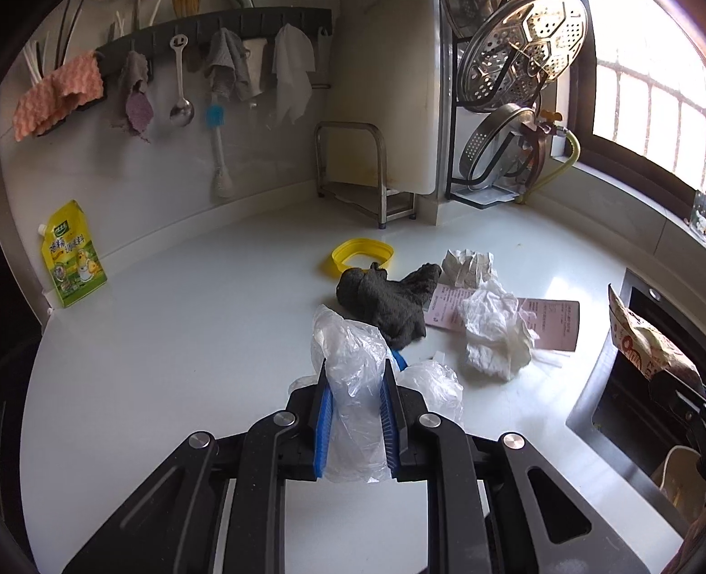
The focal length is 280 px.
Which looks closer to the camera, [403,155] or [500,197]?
[403,155]

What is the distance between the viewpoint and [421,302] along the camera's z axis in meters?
0.270

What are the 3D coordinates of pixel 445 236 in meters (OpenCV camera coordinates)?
(0.147, -0.081, 0.422)

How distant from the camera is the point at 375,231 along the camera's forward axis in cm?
44.1

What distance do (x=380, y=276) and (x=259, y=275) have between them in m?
0.162

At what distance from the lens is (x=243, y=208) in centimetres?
51.4

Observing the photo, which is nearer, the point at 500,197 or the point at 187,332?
the point at 187,332

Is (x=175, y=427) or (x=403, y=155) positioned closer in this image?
(x=175, y=427)

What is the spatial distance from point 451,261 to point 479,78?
0.929 feet

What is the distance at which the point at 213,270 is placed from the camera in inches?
14.68

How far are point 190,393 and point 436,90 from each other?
448 millimetres

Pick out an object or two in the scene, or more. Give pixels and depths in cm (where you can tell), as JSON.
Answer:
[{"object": "grey cloth", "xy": [393, 302], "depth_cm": 25.8}, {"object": "clear plastic bag", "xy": [352, 356]}, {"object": "counter", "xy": [175, 320], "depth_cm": 29.0}]

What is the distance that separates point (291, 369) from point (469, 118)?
1.466 feet

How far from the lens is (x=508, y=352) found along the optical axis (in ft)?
0.706

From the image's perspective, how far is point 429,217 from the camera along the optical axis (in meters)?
0.456

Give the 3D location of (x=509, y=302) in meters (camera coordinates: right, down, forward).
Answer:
(0.162, 0.015, 0.255)

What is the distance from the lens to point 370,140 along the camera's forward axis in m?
0.382

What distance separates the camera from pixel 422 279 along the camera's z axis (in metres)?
0.291
